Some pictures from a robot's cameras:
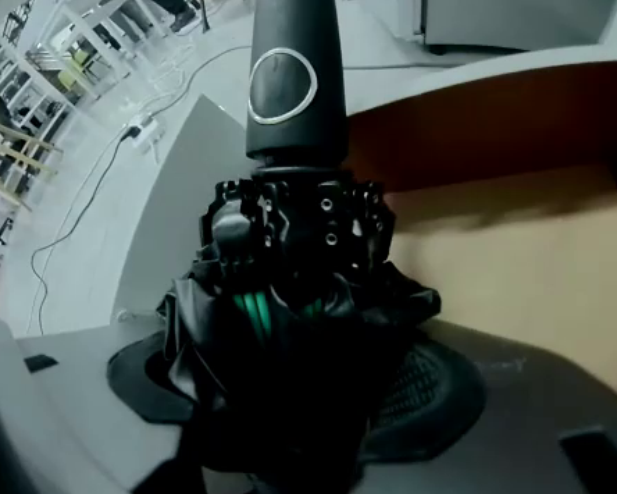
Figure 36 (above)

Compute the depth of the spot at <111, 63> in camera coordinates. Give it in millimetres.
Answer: 764
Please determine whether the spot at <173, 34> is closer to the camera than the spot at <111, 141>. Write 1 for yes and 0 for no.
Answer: 0
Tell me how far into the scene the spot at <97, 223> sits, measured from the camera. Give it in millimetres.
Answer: 393
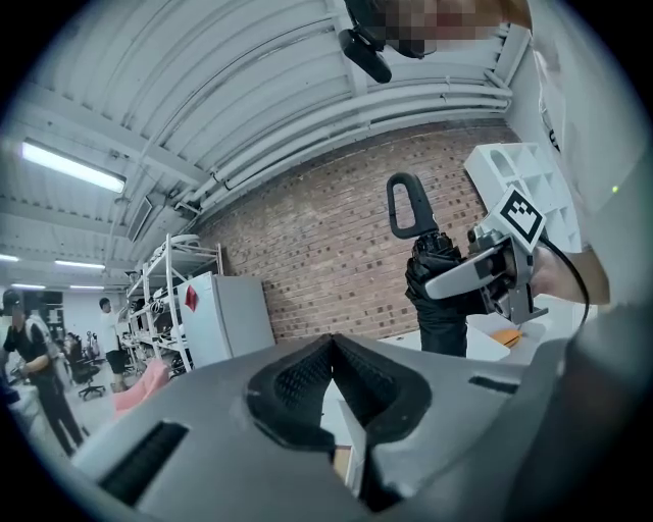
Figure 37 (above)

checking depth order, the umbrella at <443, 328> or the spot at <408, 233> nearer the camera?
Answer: umbrella at <443, 328>
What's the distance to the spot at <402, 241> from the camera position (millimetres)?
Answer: 1148
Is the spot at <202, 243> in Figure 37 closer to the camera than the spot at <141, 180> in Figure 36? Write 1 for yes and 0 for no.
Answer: 0
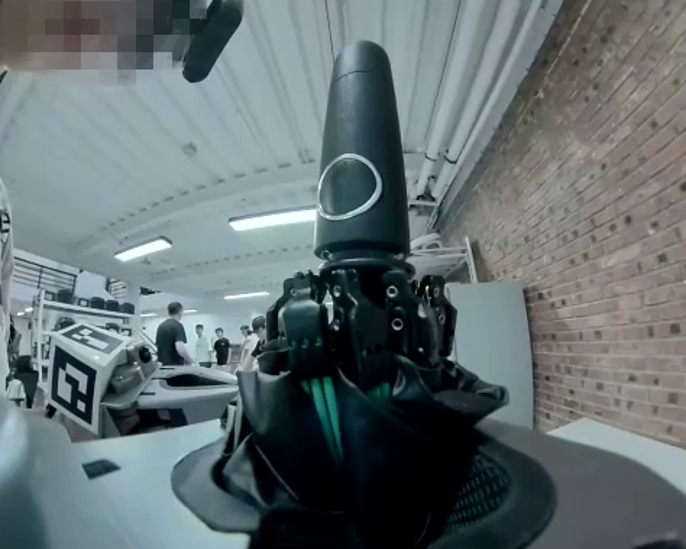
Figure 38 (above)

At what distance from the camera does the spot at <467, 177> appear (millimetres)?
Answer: 1750
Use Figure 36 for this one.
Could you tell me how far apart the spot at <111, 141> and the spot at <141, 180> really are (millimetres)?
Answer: 430
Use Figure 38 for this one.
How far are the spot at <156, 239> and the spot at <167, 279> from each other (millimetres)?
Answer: 2301
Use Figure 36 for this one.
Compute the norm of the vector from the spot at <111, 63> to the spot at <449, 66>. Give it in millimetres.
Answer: 2047
